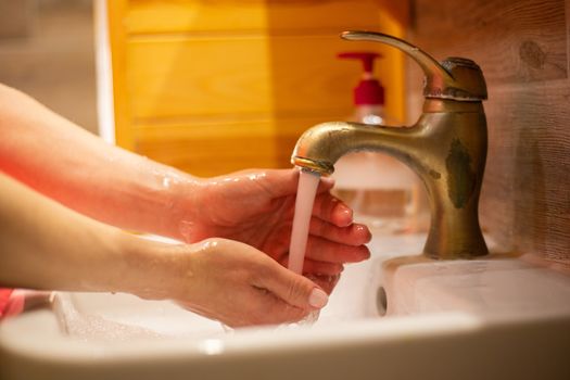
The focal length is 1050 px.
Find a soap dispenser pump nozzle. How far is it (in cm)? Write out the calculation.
Position in the image: (367, 80)
Opposite edges: (358, 51), (374, 104)
Size in the image = √((374 - 358)² + (104 - 51)²) = 55 px
Physical size ≈ 5.1 cm
Distance = focal length × physical size / size in the image = 1050 × 5.1 / 55 = 97.4 cm
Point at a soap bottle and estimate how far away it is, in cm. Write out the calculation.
Position in the image: (376, 171)
Opposite edges: (356, 53), (389, 233)
Size in the image = √((389 - 356)² + (233 - 53)²) = 183 px
Physical size ≈ 17.0 cm
Distance = focal length × physical size / size in the image = 1050 × 17.0 / 183 = 97.5 cm
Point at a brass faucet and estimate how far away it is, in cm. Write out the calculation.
Position in the image: (423, 147)
Opposite edges: (345, 32), (486, 253)
Size in the image = √((486 - 345)² + (253 - 32)²) = 262 px
Physical size ≈ 19.3 cm
Distance = focal length × physical size / size in the image = 1050 × 19.3 / 262 = 77.3 cm
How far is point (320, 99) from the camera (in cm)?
110.1
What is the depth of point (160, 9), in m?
1.062
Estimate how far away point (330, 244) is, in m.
0.803
